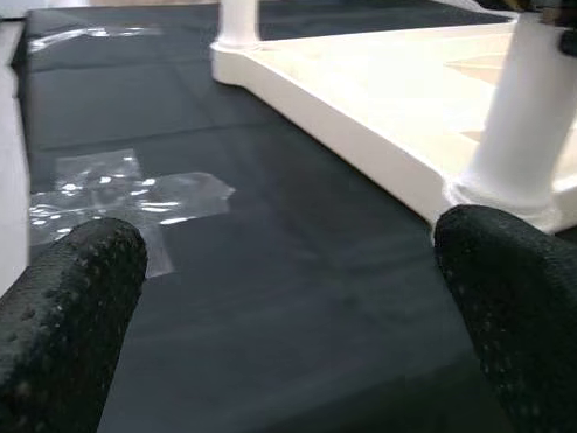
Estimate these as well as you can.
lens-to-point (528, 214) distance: 242 mm.
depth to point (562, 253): 74 mm.
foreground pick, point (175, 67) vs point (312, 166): Point (312, 166).
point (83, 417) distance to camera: 70 mm.
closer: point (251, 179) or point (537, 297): Point (537, 297).
